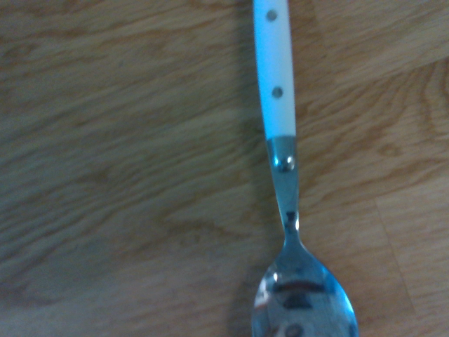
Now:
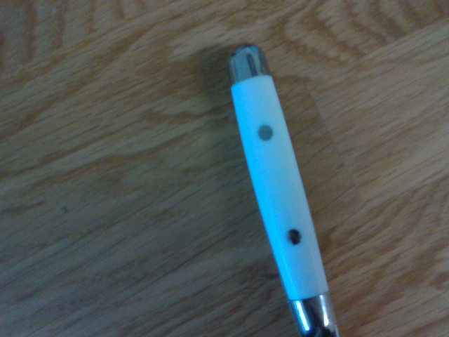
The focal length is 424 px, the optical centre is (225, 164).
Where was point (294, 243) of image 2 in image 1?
[277, 97]
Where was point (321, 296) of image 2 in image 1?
[289, 139]
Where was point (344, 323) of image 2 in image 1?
[307, 171]
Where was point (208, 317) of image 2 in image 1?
[210, 152]
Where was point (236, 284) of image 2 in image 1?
[234, 133]
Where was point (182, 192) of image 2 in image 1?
[204, 62]
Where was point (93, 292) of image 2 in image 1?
[132, 124]
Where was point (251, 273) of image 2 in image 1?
[245, 126]
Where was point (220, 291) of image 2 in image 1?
[221, 136]
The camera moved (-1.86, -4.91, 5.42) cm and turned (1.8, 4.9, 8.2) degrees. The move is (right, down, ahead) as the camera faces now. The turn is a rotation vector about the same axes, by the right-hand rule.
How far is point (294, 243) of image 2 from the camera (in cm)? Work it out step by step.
In image 1: (277, 97)
Lens distortion: small
With the camera's turn undone = (277, 97) rotated by (-1.8, -4.9, -8.2) degrees = (231, 107)
Disparity in y = 107 − 243 = -136 px
Pixels from centre = 107 − 164 = -57 px
Depth = (focal length × move down − pixels from centre × move ahead) ÷ disparity = (424 × (-4.91) − (-57) × 5.42) ÷ (-136) = (-2081.84 − (-308.94)) ÷ (-136) = -1772.9 ÷ (-136) = 13.0 cm
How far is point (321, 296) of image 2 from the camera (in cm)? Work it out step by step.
In image 1: (289, 139)
Lens distortion: small
With the camera's turn undone = (289, 139) rotated by (-1.8, -4.9, -8.2) degrees = (249, 146)
Disparity in y = 146 − 296 = -150 px
Pixels from centre = 146 − 164 = -18 px
Depth = (focal length × move down − pixels from centre × move ahead) ÷ disparity = (424 × (-4.91) − (-18) × 5.42) ÷ (-150) = (-2081.84 − (-97.56)) ÷ (-150) = -1984.28 ÷ (-150) = 13.2 cm
